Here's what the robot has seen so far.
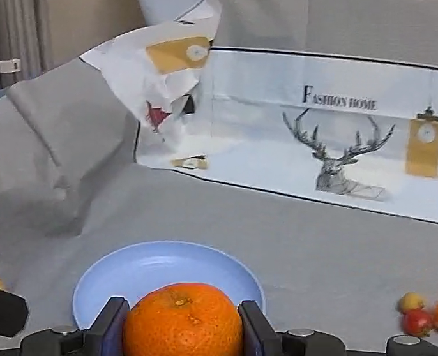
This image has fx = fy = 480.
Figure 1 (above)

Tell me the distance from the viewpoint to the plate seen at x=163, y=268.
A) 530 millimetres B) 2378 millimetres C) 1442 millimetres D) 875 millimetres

A) 530 millimetres

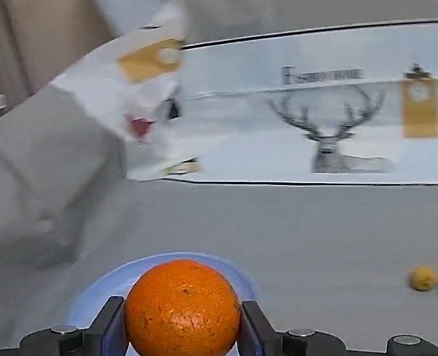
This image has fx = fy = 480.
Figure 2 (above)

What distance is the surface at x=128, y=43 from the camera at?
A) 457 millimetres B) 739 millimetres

B) 739 millimetres

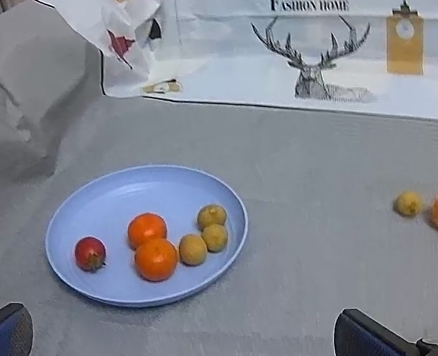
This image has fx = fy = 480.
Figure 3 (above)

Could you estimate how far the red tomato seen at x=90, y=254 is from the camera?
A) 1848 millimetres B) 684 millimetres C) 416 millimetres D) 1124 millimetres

C) 416 millimetres

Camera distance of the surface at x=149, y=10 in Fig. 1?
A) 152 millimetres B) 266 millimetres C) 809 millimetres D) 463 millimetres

C) 809 millimetres

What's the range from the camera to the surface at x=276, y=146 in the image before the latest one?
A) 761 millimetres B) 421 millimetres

A) 761 millimetres

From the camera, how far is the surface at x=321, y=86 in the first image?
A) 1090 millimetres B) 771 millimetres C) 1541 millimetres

B) 771 millimetres

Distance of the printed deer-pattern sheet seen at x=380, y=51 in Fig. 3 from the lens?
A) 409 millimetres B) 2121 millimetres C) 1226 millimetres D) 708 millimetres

D) 708 millimetres

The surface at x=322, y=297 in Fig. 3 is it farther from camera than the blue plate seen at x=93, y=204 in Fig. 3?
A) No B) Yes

A) No

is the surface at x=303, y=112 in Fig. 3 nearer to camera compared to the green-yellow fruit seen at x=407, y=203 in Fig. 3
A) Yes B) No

B) No

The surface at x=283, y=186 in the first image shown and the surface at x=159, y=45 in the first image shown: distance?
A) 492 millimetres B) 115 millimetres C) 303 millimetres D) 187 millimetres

C) 303 millimetres

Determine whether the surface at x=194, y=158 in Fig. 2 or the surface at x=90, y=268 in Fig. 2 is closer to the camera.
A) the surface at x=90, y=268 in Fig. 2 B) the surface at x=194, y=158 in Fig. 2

A) the surface at x=90, y=268 in Fig. 2

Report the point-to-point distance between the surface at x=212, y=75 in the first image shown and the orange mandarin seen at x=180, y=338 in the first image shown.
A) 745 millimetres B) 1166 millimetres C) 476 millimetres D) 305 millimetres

A) 745 millimetres

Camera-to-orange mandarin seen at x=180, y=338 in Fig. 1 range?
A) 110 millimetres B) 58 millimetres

A) 110 millimetres

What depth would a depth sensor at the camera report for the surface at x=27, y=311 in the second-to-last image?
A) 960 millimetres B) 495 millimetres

B) 495 millimetres

